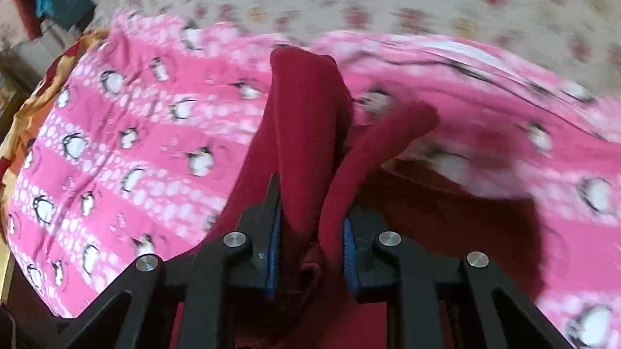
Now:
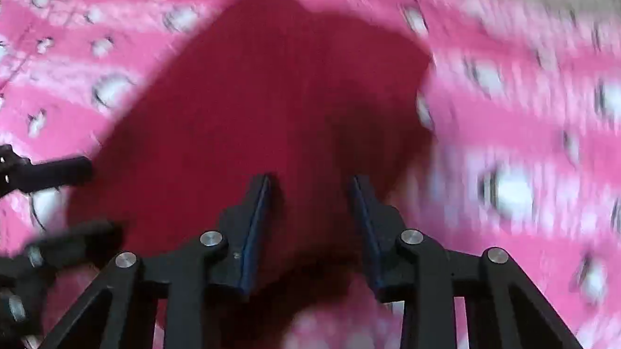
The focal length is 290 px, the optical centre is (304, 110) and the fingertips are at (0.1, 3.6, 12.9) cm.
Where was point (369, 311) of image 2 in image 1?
out of view
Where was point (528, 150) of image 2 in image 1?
[616, 270]
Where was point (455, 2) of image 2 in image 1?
[580, 110]
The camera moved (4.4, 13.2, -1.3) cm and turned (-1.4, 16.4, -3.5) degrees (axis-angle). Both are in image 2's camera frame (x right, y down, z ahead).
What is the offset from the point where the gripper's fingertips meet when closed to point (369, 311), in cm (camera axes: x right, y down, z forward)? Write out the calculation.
In image 1: out of view, so can't triangulate
Depth ≈ 13.2 cm
Right of the camera ≈ 3.7 cm
Down from the camera ≈ 11.4 cm
From the fingertips = (right, down, depth) − fingertips = (3.7, 11.4, 13.2) − (0.1, 3.6, 12.9) = (3.6, 7.8, 0.3) cm
Between the fingers? no
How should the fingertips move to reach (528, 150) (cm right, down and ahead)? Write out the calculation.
In image 1: (616, 270)
Lens distortion: too large to triangulate
Depth ≈ 19.5 cm
Right of the camera ≈ 19.6 cm
Down from the camera ≈ 3.5 cm
From the fingertips = (right, down, depth) − fingertips = (19.6, 3.5, 19.5) − (0.1, 3.6, 12.9) = (19.5, -0.1, 6.6) cm
Between the fingers? no
